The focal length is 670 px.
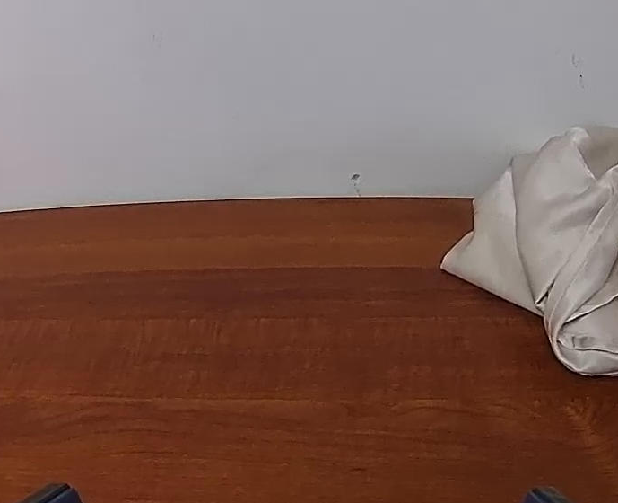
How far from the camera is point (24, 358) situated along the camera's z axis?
49.7cm

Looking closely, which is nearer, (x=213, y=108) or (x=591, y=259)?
(x=591, y=259)

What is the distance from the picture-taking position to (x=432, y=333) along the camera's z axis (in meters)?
0.49

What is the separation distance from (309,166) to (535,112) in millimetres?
214

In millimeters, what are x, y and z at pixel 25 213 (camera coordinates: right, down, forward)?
(-299, -46, 662)

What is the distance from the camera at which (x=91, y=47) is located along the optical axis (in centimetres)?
55.7

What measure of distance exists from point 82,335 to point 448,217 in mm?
338

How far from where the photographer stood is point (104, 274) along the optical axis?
1.877 ft

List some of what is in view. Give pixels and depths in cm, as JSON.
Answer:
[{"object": "reddish wooden table", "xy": [230, 356], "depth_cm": 48.8}]

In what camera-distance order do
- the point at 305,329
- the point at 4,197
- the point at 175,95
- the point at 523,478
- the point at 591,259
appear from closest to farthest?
the point at 523,478 < the point at 591,259 < the point at 305,329 < the point at 175,95 < the point at 4,197

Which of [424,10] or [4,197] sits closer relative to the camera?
[424,10]

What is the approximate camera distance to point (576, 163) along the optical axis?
0.49m

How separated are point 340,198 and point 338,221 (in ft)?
0.12

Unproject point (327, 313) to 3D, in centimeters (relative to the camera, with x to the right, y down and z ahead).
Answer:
(1.5, 4.8, 51.7)

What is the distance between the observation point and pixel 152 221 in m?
0.63

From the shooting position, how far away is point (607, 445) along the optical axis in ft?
1.31

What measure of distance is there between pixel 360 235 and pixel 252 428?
0.722 ft

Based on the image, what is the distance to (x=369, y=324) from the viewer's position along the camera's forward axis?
0.50 m
